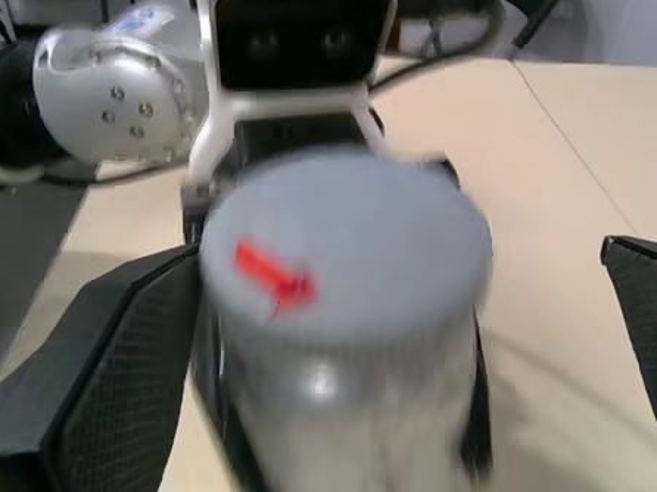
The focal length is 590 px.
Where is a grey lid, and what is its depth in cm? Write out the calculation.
Pixel: (392, 245)
Endpoints: (201, 247), (491, 247)
Apparent size = 491 - 201 = 290 px
True size ~ 4.6 cm
Distance from the camera = focal length * true size / apparent size = 590 * 4.6 / 290 = 9.4 cm
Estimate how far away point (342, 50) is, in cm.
14.9
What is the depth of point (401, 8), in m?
0.15
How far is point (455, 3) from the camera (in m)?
0.16
